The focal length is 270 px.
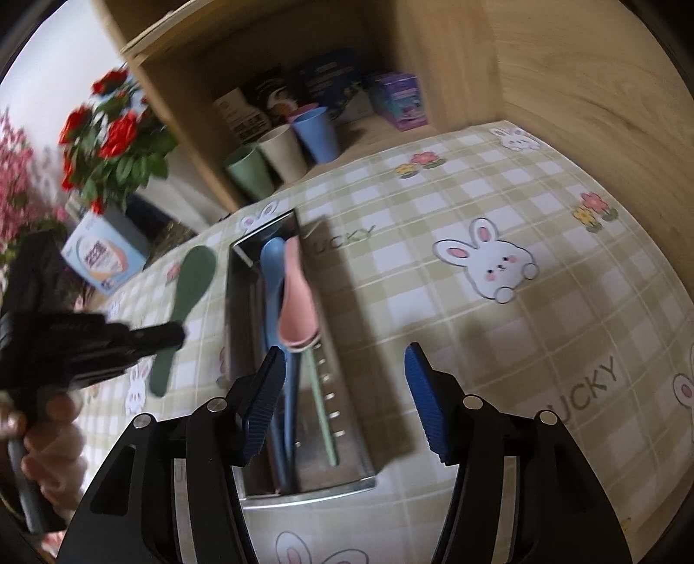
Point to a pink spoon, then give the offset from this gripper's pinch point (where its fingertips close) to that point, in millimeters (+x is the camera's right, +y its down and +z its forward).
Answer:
[297, 303], offset (-41, -23, 106)

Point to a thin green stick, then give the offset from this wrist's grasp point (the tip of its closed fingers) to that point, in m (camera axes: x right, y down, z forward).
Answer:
(323, 416), offset (-0.016, 0.061, 0.059)

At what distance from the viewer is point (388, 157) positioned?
1.251ft

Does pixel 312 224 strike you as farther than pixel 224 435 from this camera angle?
Yes

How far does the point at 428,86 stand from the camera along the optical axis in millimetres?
363

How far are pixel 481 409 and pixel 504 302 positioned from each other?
15.1cm

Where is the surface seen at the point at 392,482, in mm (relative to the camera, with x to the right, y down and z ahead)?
(33, 131, 144)

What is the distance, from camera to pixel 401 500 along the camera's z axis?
0.134 metres

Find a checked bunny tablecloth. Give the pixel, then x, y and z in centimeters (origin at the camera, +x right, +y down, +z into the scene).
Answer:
(477,347), at (10.1, 4.4, 18.0)

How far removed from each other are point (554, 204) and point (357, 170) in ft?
0.938

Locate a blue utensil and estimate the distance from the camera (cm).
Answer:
[271, 286], 27.2 cm

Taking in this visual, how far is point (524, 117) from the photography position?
12.18 inches

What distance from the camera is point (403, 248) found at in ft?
0.858

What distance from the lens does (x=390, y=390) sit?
0.185 metres

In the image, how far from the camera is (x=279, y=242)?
30.4cm

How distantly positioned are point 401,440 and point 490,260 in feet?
0.557

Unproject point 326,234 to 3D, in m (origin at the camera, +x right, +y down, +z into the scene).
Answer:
(-0.019, -0.064, 0.317)

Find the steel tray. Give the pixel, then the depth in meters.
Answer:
[243,303], 0.269 meters

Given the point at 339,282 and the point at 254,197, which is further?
the point at 254,197

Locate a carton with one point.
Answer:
(103,260)

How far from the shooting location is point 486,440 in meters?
0.058

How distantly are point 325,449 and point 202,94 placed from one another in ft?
2.119

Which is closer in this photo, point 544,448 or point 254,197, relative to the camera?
point 544,448
